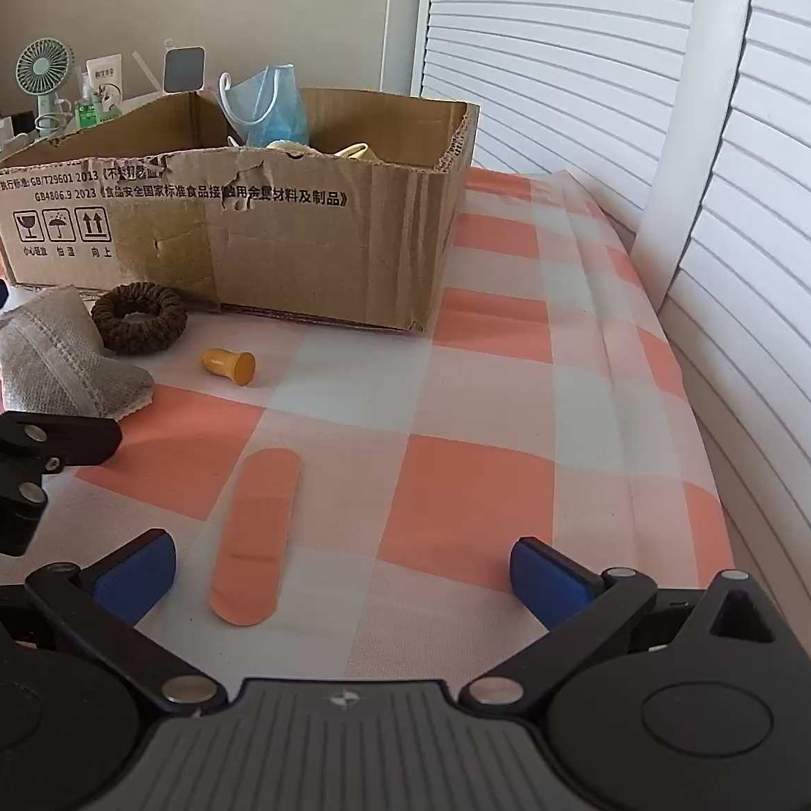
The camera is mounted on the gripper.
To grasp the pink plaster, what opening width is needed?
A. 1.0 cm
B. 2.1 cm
B
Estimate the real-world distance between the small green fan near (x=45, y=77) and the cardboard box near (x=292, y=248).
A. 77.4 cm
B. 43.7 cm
A
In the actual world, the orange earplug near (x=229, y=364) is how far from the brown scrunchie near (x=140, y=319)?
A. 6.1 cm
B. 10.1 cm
A
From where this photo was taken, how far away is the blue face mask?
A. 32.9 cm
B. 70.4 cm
A
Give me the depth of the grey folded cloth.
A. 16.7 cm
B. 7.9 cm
A
